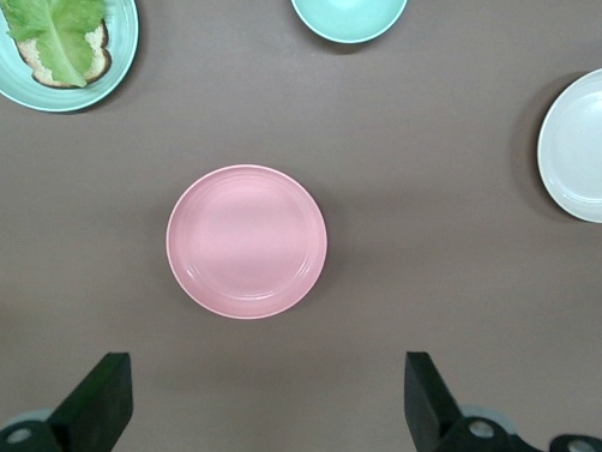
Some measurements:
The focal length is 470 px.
Input: Is the pink plate more than 15 cm in width? (Y/N)
Output: Y
Input: please estimate depth for the pink plate
Round it.
Output: 59 cm
